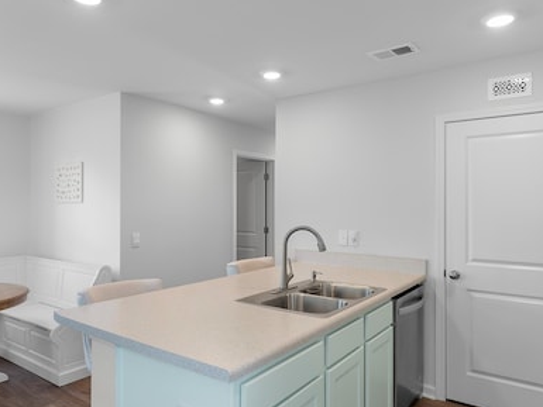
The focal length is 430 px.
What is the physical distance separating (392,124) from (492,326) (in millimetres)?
1576

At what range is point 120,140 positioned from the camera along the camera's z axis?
12.3 feet

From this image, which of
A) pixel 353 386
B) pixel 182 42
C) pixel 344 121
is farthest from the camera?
pixel 344 121

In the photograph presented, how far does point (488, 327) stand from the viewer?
9.45 ft

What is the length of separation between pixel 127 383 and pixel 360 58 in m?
2.39

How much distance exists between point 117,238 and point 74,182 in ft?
2.84

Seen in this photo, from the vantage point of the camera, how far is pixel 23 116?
465 cm

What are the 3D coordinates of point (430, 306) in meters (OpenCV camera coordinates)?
(1.14, 0.74, 3.10)

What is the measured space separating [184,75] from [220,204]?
1.77 metres

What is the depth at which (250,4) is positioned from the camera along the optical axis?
7.13ft

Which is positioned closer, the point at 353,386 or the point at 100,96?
the point at 353,386

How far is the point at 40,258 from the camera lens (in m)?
4.29

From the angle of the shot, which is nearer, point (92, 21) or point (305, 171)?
point (92, 21)

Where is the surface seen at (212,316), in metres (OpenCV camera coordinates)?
(-0.26, 0.50, 1.89)

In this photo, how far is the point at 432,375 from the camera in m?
3.08

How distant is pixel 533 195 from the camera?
2.74 meters

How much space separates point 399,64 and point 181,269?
273 cm

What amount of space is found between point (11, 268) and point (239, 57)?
3.26 metres

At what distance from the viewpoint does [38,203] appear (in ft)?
15.0

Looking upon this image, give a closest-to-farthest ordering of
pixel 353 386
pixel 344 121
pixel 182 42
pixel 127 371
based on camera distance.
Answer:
pixel 127 371, pixel 353 386, pixel 182 42, pixel 344 121

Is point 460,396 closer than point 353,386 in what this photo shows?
No

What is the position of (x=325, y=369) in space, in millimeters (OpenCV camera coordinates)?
(222, 697, 1792)

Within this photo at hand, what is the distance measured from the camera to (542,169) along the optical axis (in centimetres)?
271
